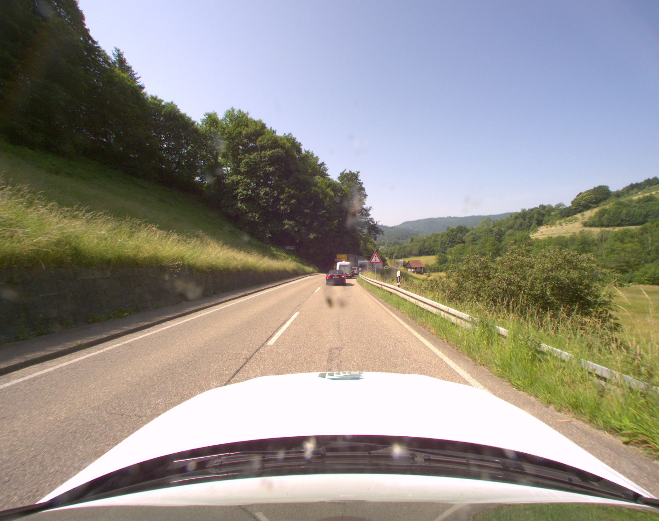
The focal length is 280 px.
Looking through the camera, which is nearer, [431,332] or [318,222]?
[431,332]

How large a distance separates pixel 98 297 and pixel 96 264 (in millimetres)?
941

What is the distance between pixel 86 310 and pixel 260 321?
15.1ft

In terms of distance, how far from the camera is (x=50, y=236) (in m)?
7.18

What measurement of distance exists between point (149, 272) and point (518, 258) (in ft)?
48.0

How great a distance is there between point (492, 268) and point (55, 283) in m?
14.5

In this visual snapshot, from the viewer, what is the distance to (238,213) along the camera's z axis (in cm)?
5321

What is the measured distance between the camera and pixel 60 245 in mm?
7549

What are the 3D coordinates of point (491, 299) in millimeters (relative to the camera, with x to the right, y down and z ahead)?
(6190, 1475, 10312)

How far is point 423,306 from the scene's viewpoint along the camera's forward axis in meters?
7.60

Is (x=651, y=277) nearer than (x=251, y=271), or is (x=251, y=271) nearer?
(x=251, y=271)

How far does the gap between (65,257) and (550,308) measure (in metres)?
15.8

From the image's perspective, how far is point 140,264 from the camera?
32.6ft

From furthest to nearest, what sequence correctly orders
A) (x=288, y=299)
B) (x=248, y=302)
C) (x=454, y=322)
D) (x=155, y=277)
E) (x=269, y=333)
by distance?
1. (x=288, y=299)
2. (x=248, y=302)
3. (x=155, y=277)
4. (x=269, y=333)
5. (x=454, y=322)

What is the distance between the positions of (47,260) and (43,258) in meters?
0.16

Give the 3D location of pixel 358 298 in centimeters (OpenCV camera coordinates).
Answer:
(146, 187, 1363)

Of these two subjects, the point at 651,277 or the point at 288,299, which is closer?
the point at 288,299

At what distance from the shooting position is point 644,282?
71.9 metres

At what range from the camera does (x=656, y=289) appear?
6082 centimetres

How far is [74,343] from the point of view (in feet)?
18.5

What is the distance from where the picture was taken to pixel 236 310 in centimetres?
1025

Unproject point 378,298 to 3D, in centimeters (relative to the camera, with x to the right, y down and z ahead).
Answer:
(249, 186, 1364)

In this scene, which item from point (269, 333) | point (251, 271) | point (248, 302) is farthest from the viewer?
point (251, 271)
